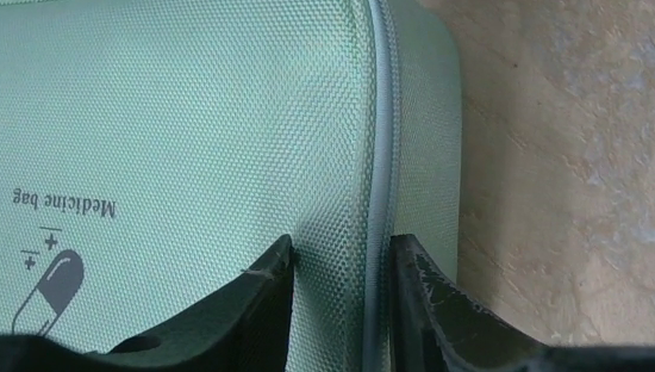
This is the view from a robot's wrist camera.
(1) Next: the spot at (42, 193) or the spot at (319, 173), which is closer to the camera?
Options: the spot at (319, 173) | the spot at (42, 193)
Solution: the spot at (319, 173)
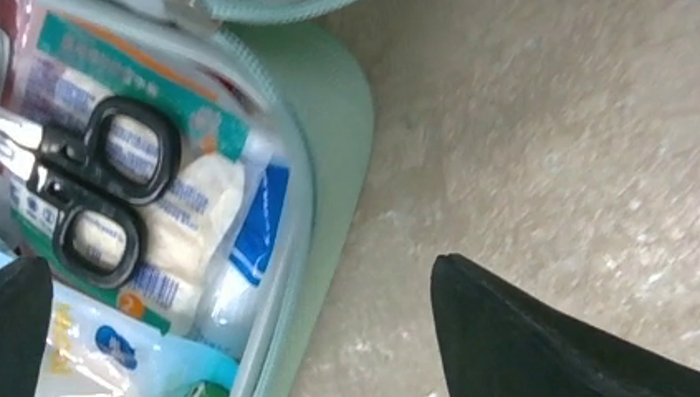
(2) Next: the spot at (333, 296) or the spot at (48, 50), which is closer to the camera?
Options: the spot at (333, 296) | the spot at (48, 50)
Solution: the spot at (48, 50)
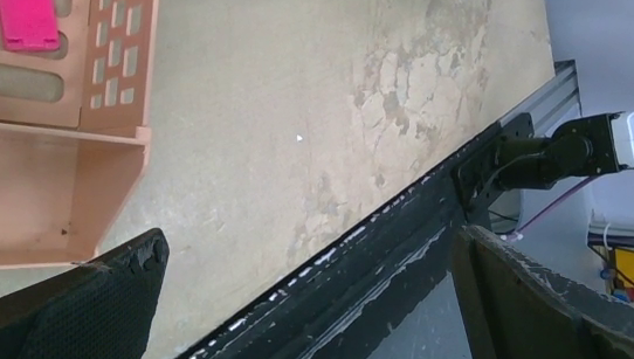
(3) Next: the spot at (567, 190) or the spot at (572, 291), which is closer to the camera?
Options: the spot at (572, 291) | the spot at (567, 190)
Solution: the spot at (572, 291)
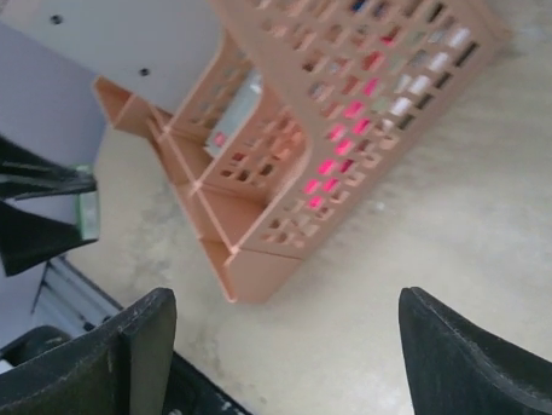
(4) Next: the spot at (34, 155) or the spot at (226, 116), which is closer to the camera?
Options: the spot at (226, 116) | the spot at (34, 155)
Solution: the spot at (34, 155)
